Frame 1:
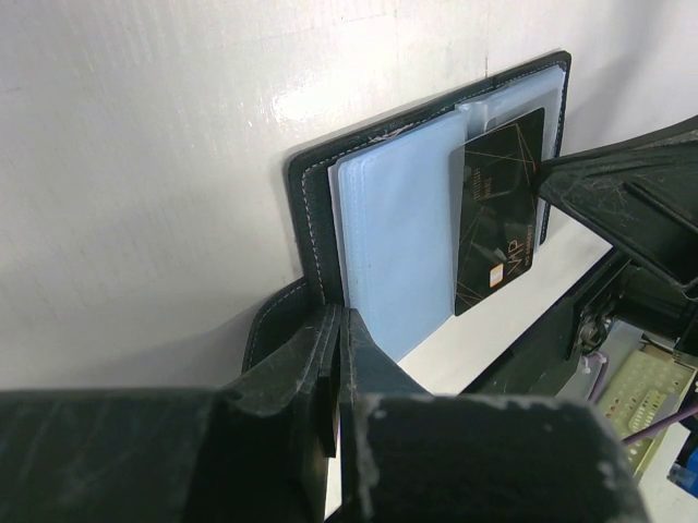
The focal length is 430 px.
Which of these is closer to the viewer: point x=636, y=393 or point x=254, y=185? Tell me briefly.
Point x=254, y=185, by the look of it.
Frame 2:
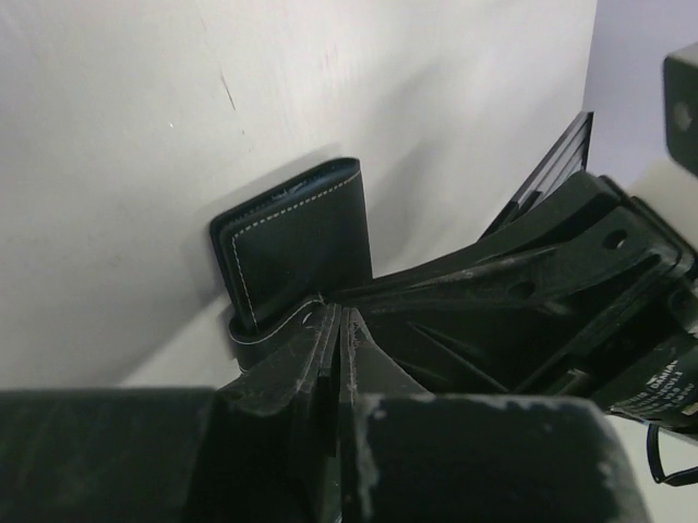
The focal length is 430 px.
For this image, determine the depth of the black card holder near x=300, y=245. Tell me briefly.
Close to 169 mm.
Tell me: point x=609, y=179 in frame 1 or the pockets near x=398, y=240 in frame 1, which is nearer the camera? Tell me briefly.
Should be the pockets near x=398, y=240 in frame 1.
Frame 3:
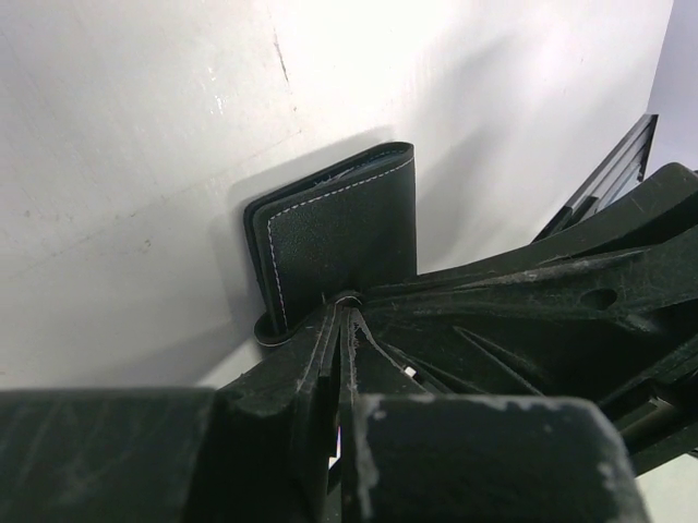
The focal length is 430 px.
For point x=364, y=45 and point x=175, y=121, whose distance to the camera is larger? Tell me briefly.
Point x=364, y=45, it's more distant.
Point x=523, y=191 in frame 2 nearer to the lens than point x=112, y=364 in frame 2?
no
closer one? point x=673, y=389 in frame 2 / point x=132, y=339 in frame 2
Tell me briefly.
Should be point x=132, y=339 in frame 2.
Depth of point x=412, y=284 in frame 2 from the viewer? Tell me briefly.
About 172 mm from the camera.
